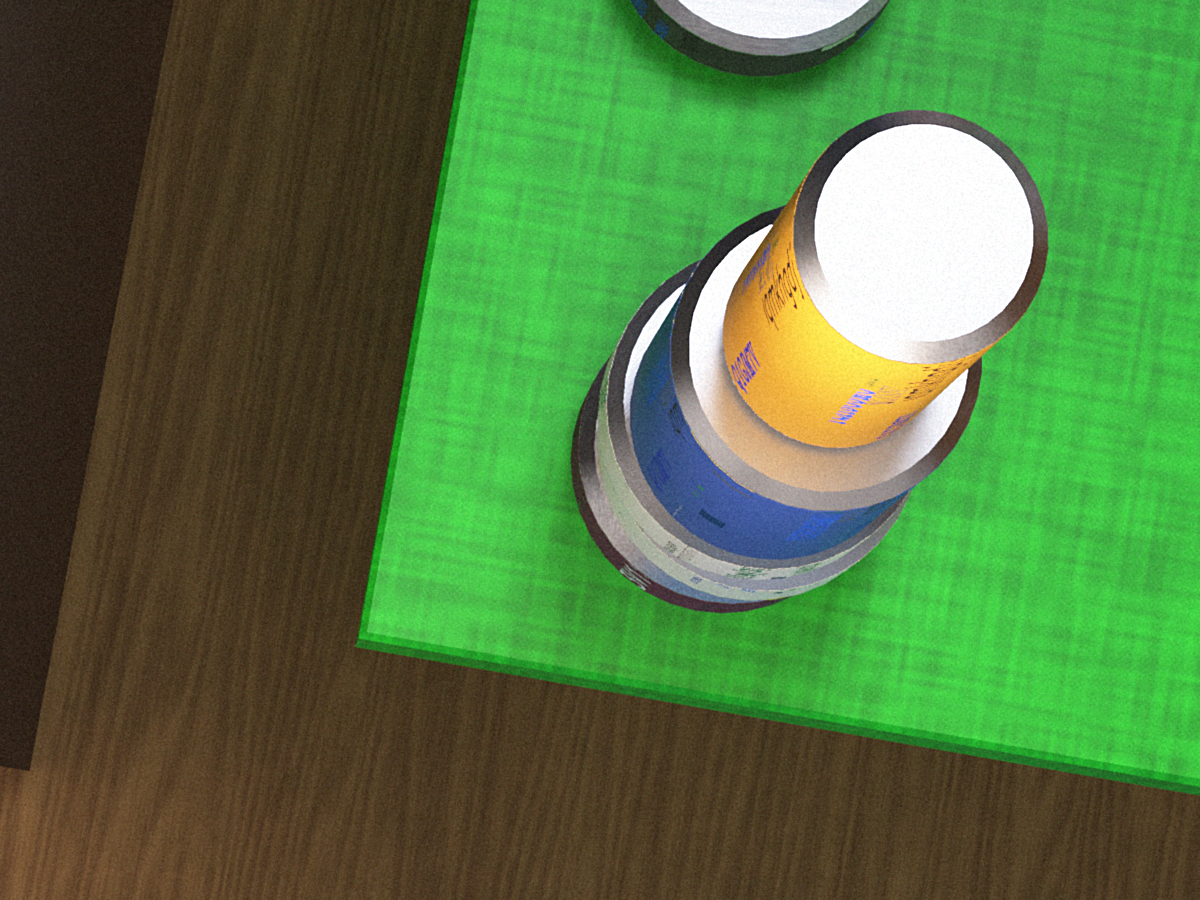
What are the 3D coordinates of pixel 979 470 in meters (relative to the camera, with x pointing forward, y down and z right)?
(1.251, 0.006, 0.108)

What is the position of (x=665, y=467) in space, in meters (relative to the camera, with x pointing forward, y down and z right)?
(1.092, 0.004, 0.016)

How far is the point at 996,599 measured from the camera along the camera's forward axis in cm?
124.7

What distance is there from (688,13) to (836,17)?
0.136 feet

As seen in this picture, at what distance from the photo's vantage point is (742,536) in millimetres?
1098

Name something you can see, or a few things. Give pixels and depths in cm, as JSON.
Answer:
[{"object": "can", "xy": [885, 278], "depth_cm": 89.9}]

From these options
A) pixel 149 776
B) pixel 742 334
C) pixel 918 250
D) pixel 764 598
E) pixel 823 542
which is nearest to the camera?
pixel 918 250

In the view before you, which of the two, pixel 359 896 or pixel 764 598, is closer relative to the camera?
pixel 764 598

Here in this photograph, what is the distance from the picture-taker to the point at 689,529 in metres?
1.127

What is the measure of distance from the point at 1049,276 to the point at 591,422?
5.78 inches

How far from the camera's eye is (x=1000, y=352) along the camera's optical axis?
125.7 cm

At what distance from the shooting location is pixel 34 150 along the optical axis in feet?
4.404

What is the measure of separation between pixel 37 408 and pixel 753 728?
0.515 metres

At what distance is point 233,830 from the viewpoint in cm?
196.0

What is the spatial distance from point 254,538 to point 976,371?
97.4cm

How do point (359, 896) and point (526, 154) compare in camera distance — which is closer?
point (526, 154)

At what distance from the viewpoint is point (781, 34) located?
1.228 meters

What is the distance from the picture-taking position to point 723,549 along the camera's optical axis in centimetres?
113.0
